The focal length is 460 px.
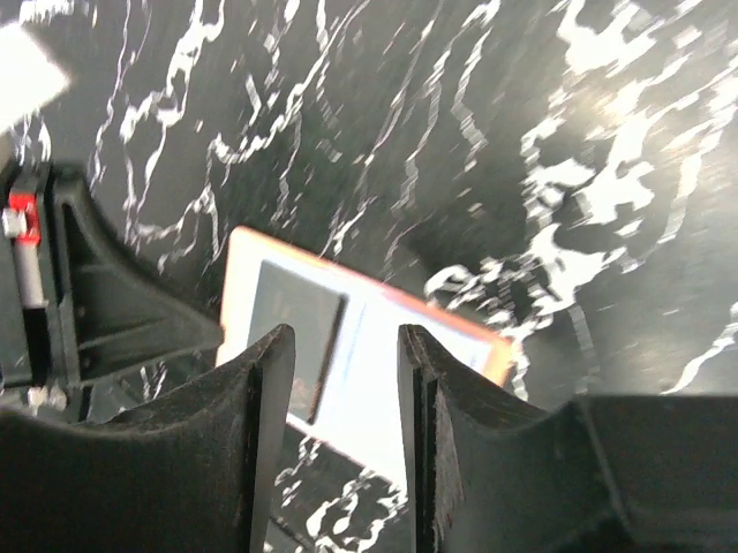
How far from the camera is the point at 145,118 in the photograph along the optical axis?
0.873 feet

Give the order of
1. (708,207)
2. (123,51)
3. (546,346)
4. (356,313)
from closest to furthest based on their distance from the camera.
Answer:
(708,207) → (546,346) → (356,313) → (123,51)

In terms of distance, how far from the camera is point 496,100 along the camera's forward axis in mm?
183

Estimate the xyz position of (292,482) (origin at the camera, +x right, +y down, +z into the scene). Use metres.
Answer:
(-0.049, 0.128, 0.287)

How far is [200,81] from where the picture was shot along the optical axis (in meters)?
0.243

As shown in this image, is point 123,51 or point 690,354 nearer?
point 690,354

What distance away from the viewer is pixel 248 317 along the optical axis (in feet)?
0.867

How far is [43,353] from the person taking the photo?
0.204 m

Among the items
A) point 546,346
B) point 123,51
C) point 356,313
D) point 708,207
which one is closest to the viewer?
point 708,207

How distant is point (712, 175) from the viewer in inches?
6.25

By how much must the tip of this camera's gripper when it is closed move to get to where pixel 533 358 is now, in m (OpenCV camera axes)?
(0.081, 0.018, 0.053)

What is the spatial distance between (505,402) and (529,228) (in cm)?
12.4

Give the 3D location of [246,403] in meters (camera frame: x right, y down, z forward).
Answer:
(-0.023, 0.023, 0.085)

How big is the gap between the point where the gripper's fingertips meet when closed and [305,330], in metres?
0.107

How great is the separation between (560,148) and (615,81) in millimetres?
29

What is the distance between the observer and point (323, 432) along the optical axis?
262mm

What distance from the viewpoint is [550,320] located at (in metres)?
0.195

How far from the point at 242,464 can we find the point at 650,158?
0.561 ft

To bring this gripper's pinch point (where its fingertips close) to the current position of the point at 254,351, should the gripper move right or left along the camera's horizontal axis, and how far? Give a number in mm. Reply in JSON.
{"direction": "left", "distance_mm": 22}

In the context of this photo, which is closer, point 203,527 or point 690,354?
point 203,527

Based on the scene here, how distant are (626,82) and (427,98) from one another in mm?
76

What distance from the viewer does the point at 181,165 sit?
0.861ft

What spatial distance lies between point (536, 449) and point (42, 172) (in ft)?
0.756

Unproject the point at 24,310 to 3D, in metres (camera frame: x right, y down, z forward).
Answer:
(-0.145, 0.012, 0.188)

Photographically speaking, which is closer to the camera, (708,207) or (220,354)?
(708,207)

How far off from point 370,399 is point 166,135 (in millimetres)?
191

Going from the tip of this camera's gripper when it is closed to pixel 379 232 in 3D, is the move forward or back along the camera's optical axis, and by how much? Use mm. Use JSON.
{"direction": "forward", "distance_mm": 70}
